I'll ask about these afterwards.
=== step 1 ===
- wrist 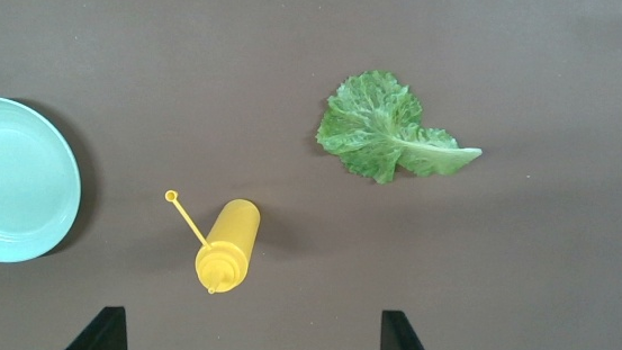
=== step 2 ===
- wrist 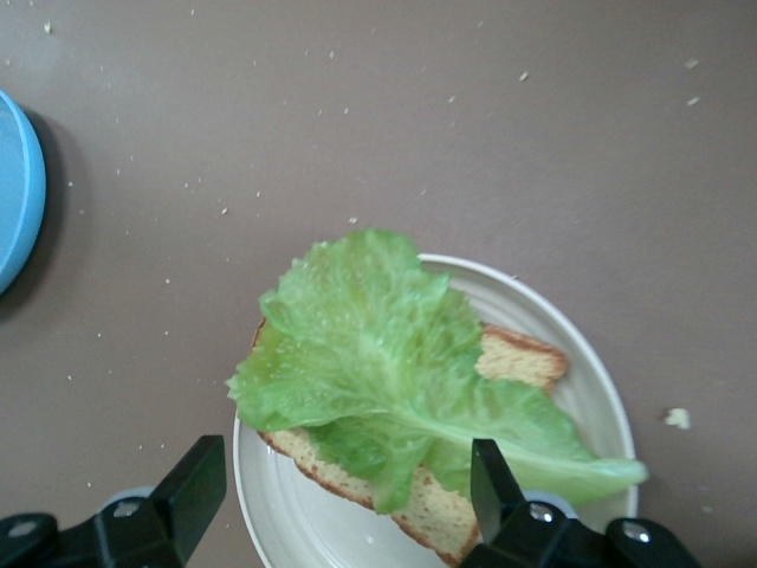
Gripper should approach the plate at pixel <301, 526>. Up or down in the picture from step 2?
down
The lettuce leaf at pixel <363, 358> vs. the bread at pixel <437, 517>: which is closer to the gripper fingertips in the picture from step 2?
the lettuce leaf
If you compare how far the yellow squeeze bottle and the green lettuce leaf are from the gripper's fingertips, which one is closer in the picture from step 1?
the yellow squeeze bottle
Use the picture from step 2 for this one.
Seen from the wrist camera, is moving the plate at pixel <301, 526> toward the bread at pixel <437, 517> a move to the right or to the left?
right
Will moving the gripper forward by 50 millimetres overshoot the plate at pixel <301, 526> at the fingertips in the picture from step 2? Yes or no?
no
